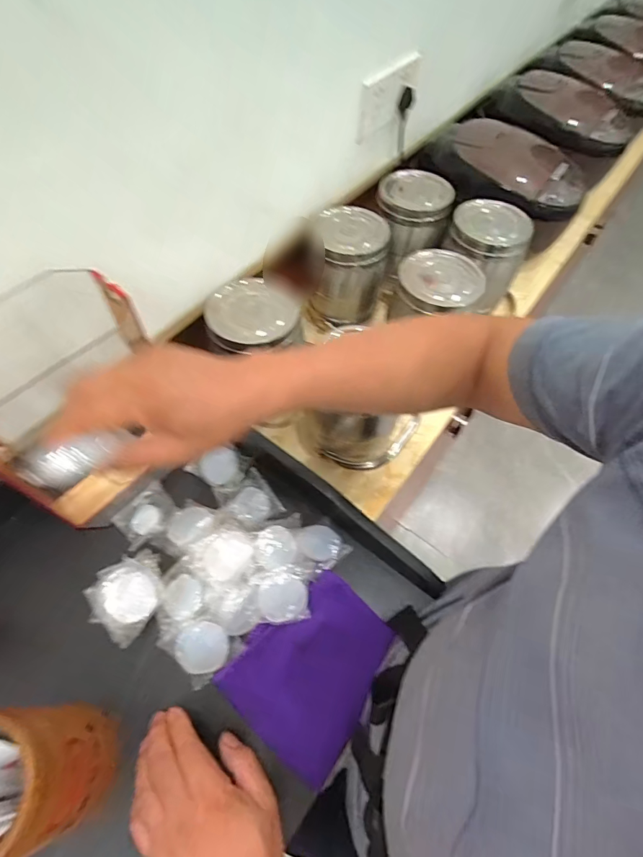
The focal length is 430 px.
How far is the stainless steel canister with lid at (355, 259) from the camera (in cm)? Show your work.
Endpoints: (353, 206), (348, 324)
True span ≈ 21.0 cm
Span in the image = √((353 - 348)² + (324 - 206)²) = 118 px
Distance from the camera = focal length × true span / span in the image = 430 × 21.0 / 118 = 76.5 cm
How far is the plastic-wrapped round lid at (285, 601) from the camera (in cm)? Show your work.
Endpoints: (255, 598), (308, 598)
True span ≈ 5.7 cm
Span in the image = 308 - 255 = 53 px
Distance from the camera = focal length × true span / span in the image = 430 × 5.7 / 53 = 46.2 cm
